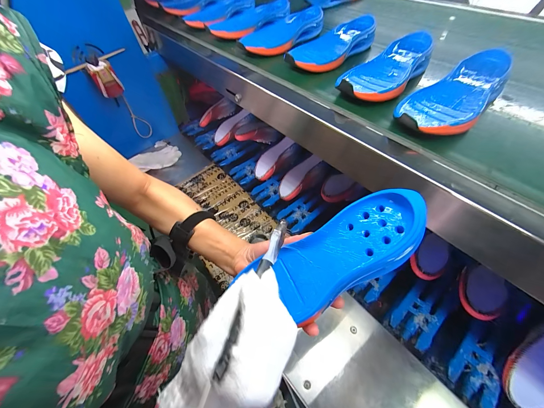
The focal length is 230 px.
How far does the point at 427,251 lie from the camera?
529 mm

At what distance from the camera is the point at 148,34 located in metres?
0.764

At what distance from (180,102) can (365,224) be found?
1029 mm

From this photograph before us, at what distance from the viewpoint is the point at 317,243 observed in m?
0.283

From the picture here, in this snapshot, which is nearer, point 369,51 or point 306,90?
point 306,90

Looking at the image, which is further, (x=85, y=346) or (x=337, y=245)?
(x=337, y=245)

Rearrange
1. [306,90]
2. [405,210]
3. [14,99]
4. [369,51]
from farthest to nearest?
1. [369,51]
2. [306,90]
3. [405,210]
4. [14,99]

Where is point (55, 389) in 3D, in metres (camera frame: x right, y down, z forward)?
(-0.148, 0.128, 0.158)

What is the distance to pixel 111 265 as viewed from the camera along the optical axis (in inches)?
8.16

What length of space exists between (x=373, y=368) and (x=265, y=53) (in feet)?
2.415

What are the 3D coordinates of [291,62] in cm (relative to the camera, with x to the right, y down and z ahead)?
(4.2, -28.9, 46.7)

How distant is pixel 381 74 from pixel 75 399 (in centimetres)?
57.3

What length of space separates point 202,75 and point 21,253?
625mm

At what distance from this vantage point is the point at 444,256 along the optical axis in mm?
514

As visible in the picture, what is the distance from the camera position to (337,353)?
2.771 feet

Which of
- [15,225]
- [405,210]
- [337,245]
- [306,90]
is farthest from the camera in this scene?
[306,90]

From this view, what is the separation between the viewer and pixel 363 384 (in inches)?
18.45

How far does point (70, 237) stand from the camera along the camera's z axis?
0.175 m

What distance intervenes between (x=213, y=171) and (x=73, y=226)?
2.256 feet

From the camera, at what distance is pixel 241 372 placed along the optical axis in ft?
0.593

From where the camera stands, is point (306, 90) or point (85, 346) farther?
point (306, 90)

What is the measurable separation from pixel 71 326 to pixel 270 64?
1.834 feet

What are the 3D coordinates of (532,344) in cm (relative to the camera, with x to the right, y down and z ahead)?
(54.4, 29.2, 47.6)
